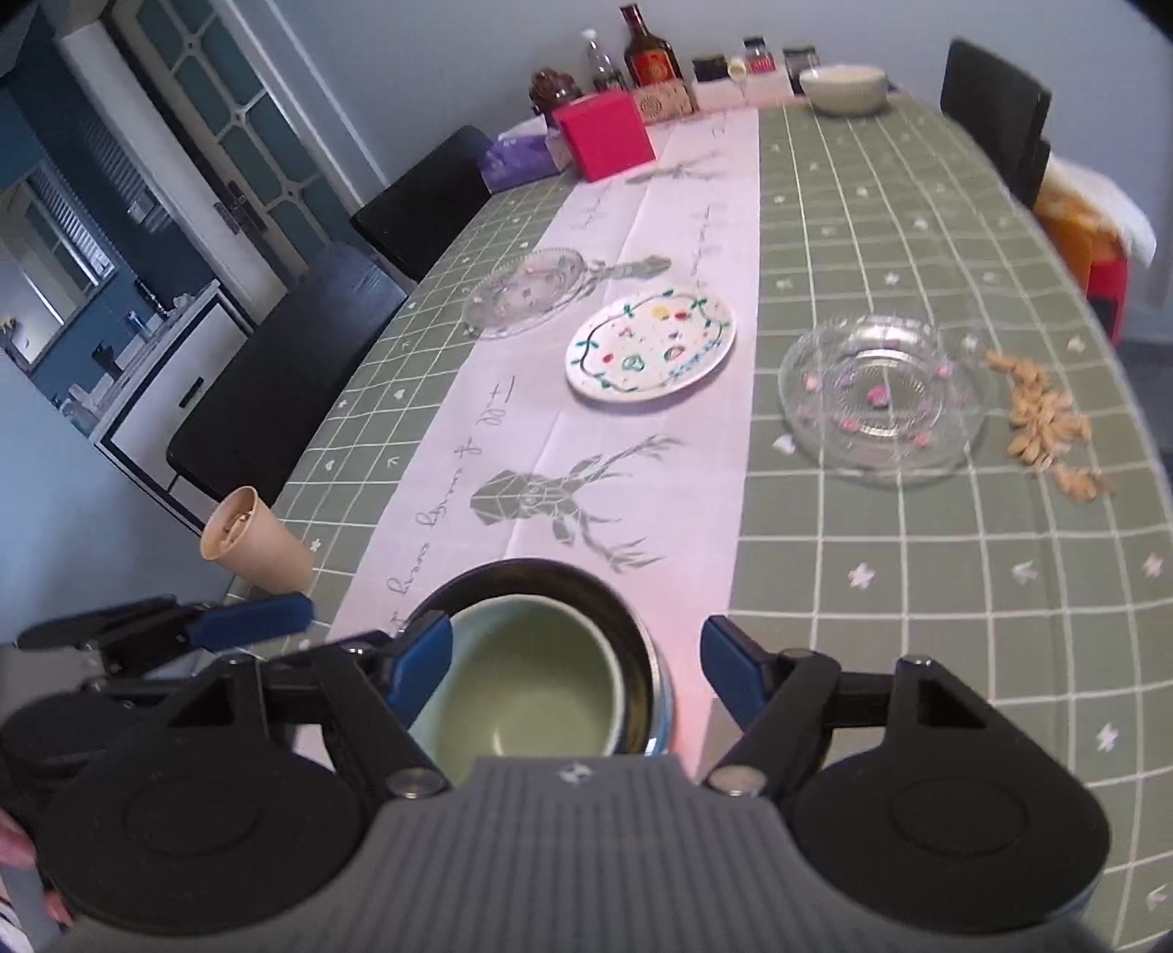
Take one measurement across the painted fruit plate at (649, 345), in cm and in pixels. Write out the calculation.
Actual span ≈ 14.6 cm
Edges: (566, 372), (732, 317)
Span in pixels = √((732 - 566)² + (372 - 317)²) = 175 px
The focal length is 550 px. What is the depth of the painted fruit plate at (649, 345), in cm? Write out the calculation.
Depth = focal length · actual span / span in pixels = 550 · 14.6 / 175 = 45.9 cm
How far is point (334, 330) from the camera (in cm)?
68.0
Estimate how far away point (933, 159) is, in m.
0.485
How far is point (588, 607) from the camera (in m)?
0.215
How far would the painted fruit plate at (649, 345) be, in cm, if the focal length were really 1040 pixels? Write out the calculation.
Depth = focal length · actual span / span in pixels = 1040 · 14.6 / 175 = 86.8 cm
